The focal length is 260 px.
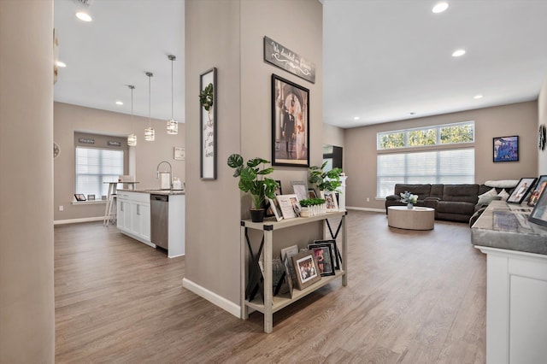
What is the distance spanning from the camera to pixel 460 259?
136 inches

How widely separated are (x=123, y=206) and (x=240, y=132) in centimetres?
403

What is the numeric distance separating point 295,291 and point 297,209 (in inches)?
25.5

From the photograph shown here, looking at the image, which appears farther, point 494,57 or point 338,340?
point 494,57

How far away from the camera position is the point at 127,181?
21.8 feet

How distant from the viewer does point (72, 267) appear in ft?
10.4

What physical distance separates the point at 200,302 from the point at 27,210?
182 cm

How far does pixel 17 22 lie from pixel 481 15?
4107 millimetres

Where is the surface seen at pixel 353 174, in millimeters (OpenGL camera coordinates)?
(2862, 260, -9484)

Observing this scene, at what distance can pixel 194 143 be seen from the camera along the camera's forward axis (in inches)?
100

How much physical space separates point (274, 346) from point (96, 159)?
7.80 metres

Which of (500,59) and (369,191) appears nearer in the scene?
(500,59)

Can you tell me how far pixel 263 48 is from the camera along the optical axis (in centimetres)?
219

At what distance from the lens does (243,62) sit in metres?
2.05

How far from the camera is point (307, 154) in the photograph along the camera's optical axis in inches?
104

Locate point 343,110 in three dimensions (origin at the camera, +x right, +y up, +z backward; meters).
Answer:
(1.90, 1.94, -7.21)

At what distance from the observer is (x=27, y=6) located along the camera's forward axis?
0.75 m

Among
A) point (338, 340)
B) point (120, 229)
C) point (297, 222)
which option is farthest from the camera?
point (120, 229)

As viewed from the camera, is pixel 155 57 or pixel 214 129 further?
pixel 155 57

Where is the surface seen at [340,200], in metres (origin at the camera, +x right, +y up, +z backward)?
(2.20, -0.60, -8.70)

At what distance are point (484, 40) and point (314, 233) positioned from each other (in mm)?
3516

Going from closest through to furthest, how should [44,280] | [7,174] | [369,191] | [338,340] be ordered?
1. [7,174]
2. [44,280]
3. [338,340]
4. [369,191]

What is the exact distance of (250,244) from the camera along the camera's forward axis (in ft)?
6.86
